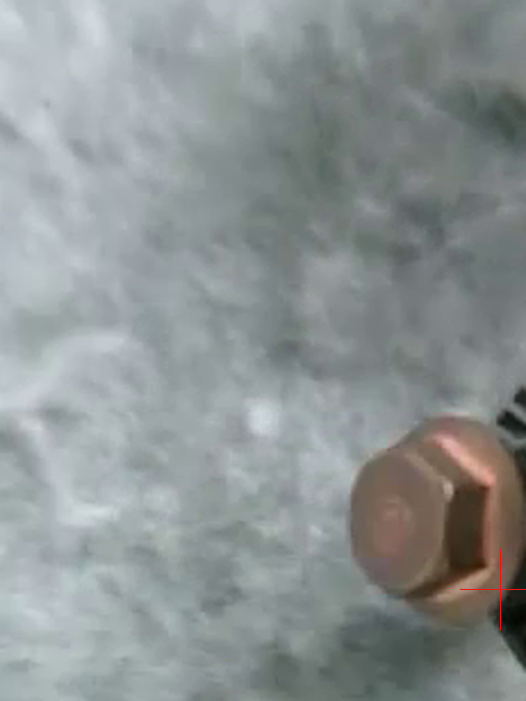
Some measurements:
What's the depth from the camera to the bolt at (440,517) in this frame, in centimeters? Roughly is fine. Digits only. 10
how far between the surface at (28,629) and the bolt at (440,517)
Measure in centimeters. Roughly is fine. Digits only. 6
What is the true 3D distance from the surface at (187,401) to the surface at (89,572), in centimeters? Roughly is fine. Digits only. 3
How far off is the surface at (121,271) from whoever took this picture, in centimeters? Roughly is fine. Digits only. 14
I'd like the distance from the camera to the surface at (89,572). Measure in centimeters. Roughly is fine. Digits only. 14
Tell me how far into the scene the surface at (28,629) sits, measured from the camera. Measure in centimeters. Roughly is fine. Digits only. 14
